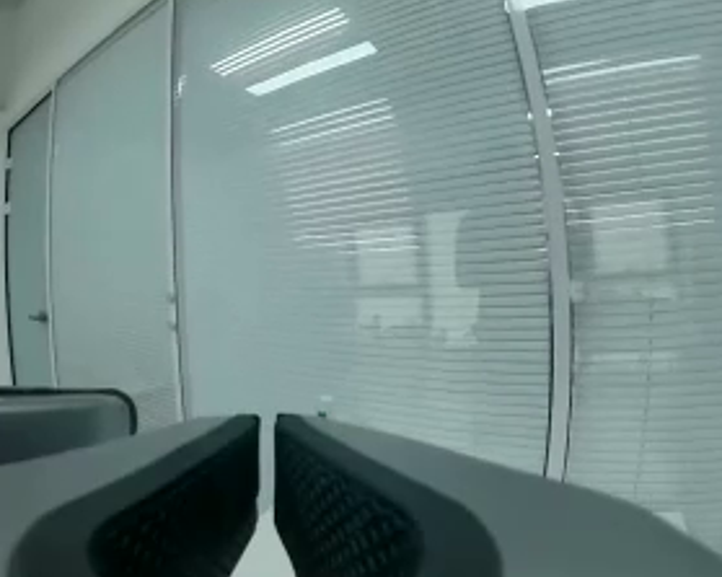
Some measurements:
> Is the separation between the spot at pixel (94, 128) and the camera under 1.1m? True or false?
false
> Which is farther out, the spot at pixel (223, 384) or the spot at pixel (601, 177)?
The spot at pixel (223, 384), it's more distant.
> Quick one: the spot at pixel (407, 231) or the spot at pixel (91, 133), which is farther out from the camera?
The more distant is the spot at pixel (91, 133).
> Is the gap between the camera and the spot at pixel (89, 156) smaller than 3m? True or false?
true
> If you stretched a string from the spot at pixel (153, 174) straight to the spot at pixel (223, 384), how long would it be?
0.79m
